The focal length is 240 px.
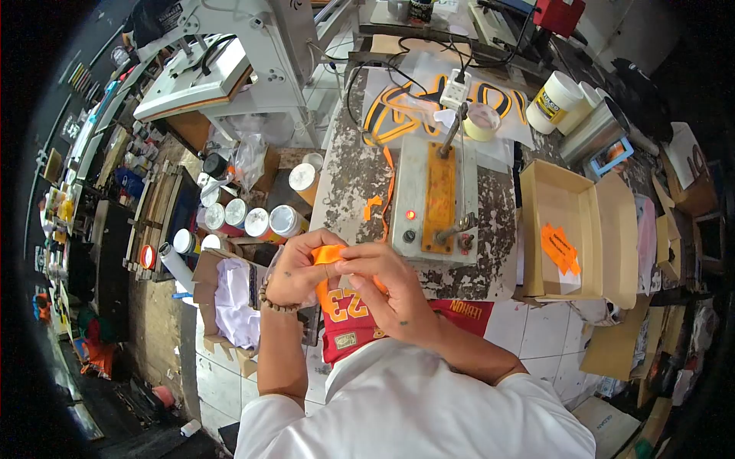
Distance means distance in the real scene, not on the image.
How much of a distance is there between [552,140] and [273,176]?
100.6 cm

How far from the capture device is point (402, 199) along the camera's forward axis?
30.6 cm

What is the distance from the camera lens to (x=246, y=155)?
0.757m

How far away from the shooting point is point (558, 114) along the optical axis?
39.1 cm

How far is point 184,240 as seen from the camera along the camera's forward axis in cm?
65.4

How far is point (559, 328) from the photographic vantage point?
106.8cm

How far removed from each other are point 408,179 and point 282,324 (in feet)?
0.910

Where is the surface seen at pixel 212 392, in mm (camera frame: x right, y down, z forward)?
(-1059, 1020, 920)

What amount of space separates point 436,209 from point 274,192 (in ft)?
2.636

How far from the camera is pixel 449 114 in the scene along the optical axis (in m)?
0.471

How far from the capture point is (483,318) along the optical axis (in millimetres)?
577

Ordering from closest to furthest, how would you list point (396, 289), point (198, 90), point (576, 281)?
point (396, 289), point (576, 281), point (198, 90)

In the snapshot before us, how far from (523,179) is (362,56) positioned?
549mm

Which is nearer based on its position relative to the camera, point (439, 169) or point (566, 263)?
point (439, 169)

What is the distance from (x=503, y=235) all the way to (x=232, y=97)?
2.539 ft

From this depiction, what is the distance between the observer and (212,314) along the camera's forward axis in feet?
1.971

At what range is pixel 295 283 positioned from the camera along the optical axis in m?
0.275

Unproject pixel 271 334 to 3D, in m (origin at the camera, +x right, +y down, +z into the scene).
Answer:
(-0.164, 0.157, 0.302)

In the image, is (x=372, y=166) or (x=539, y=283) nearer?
(x=539, y=283)

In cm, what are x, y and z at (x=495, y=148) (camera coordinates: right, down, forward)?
(26.4, -18.8, 47.0)

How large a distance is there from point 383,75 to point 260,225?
56.5 centimetres

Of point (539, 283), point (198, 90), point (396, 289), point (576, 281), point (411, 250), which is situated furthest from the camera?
point (198, 90)

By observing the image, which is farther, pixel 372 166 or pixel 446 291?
pixel 372 166
